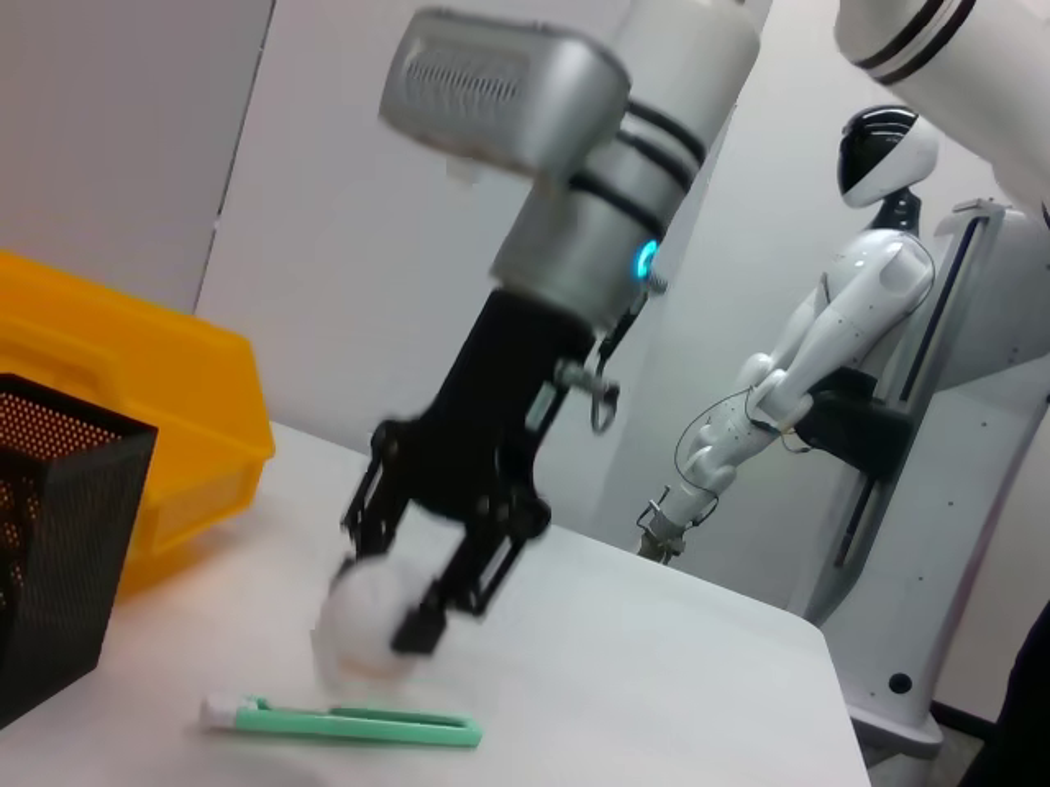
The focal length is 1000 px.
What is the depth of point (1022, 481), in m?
2.741
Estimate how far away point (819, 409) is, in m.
1.994
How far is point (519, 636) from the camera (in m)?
0.596
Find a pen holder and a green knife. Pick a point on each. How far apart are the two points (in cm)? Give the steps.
Pen holder: at (58, 525), depth ≈ 36.0 cm
Green knife: at (353, 722), depth ≈ 43.2 cm
Difference in the image plane ≈ 13.3 cm
Depth difference = 43.2 − 36.0 = 7.2 cm
Straight-line distance = √(difference in the image plane² + depth difference²) = √(13.3² + 7.2²) = 15.1 cm
